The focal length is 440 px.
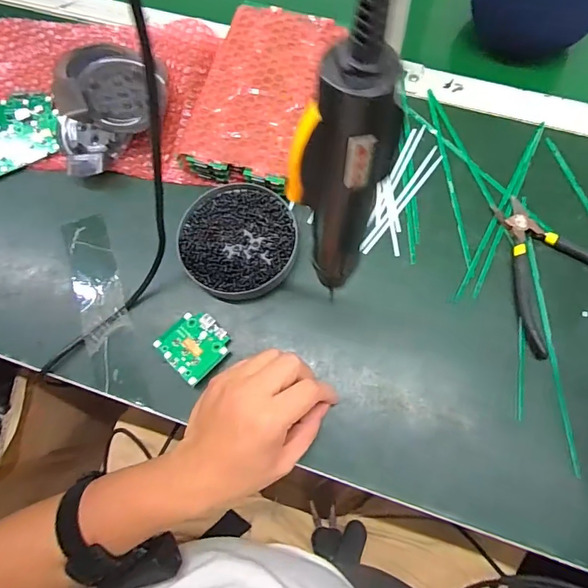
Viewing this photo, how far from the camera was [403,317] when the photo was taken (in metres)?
0.41

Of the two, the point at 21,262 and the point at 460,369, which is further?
the point at 21,262

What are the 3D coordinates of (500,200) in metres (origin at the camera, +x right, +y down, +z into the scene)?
(0.203, -0.092, 0.430)

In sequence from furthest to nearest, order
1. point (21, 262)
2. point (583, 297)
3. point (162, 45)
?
point (162, 45) > point (21, 262) > point (583, 297)

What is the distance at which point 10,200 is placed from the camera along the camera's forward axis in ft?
1.54

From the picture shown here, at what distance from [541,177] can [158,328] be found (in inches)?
15.93

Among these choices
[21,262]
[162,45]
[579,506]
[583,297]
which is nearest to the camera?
[579,506]

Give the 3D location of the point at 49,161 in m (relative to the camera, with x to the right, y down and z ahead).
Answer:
(-0.262, -0.142, 0.471)

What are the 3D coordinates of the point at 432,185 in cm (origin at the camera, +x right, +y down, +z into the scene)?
(14.1, -11.0, 44.2)

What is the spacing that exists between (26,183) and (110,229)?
11.5 centimetres

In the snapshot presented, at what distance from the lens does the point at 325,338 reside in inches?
15.96

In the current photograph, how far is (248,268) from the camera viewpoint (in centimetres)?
41.6

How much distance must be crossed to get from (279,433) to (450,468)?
0.15 metres

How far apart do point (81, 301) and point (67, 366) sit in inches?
2.46

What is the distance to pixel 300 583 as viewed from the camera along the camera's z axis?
1.308 feet

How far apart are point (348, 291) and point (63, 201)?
1.016 feet

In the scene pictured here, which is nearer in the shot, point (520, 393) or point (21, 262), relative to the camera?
point (520, 393)

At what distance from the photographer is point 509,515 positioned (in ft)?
1.15

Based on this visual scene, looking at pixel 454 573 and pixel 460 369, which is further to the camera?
pixel 454 573

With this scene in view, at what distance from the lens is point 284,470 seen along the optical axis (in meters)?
0.35

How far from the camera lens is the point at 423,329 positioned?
1.323 feet

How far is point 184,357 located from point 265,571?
20.1cm

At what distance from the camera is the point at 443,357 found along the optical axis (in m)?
0.40
